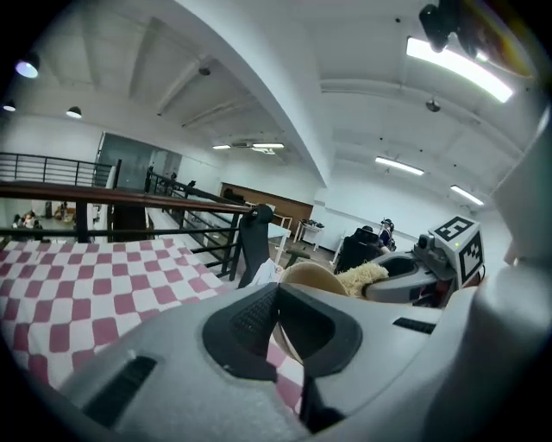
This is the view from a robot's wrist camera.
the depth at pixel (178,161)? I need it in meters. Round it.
4.80 m
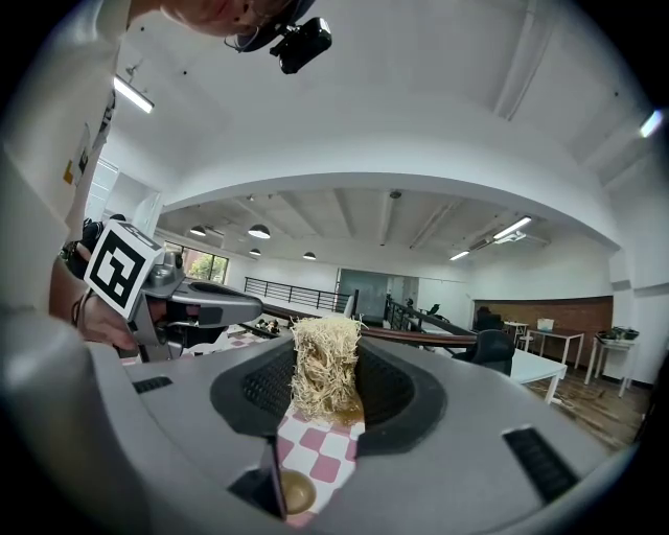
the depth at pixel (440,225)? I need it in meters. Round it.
3.94 m
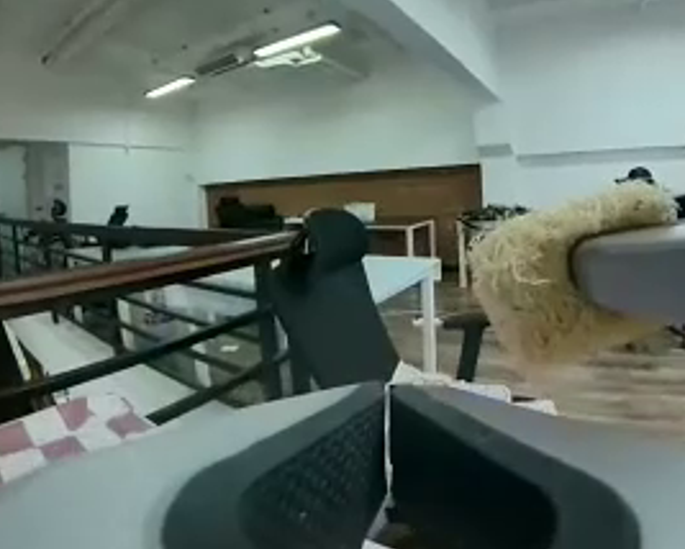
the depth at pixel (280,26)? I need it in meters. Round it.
4.13 m
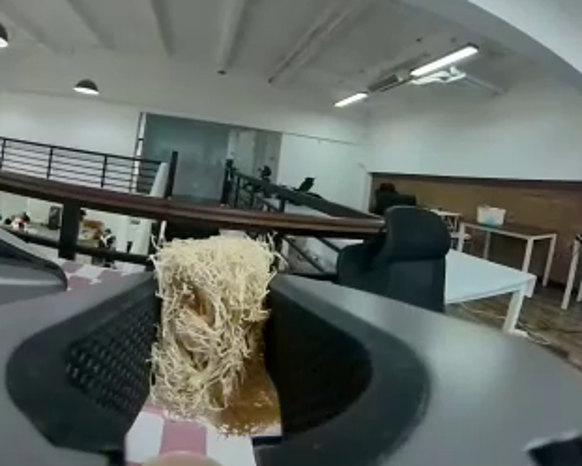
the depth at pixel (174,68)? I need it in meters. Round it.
4.91 m
